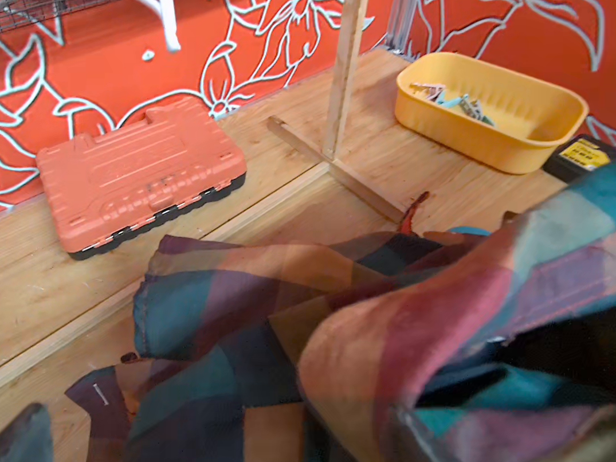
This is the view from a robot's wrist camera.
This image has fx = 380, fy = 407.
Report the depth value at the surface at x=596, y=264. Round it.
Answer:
approximately 0.17 metres
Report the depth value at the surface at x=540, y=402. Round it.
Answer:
approximately 0.17 metres
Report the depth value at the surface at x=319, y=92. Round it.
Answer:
approximately 0.76 metres
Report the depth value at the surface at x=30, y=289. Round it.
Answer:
approximately 0.43 metres
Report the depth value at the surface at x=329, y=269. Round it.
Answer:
approximately 0.29 metres
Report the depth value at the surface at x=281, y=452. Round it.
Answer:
approximately 0.17 metres
